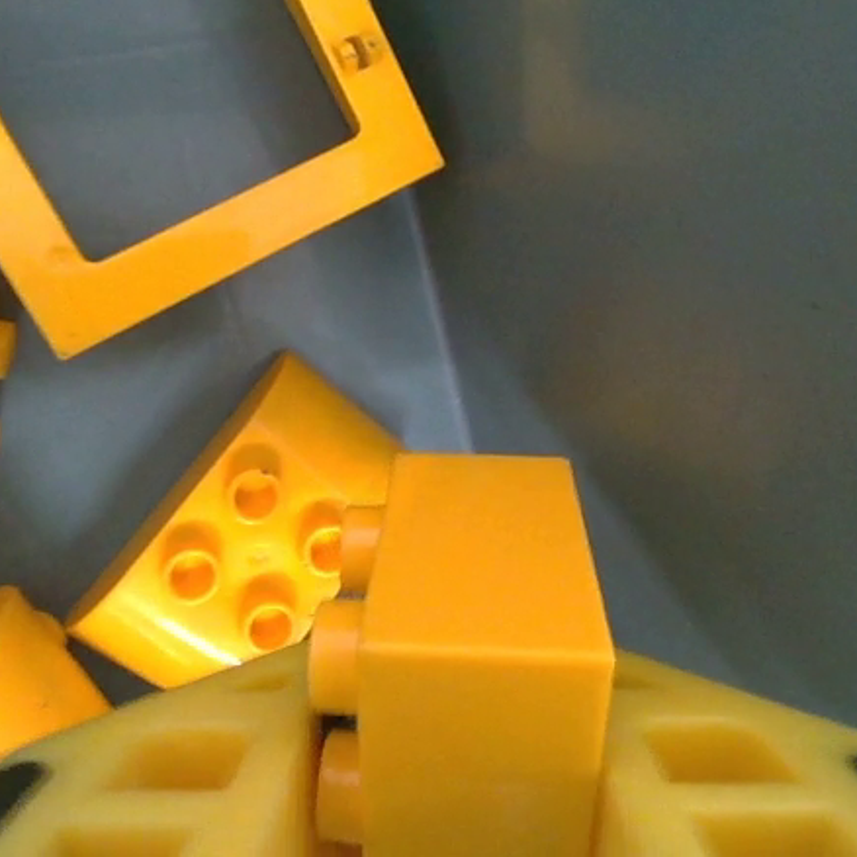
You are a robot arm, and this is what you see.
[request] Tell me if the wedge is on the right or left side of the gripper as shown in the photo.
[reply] Left.
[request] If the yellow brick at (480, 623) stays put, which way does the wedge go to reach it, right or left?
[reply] Right.
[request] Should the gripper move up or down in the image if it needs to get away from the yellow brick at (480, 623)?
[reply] Down.
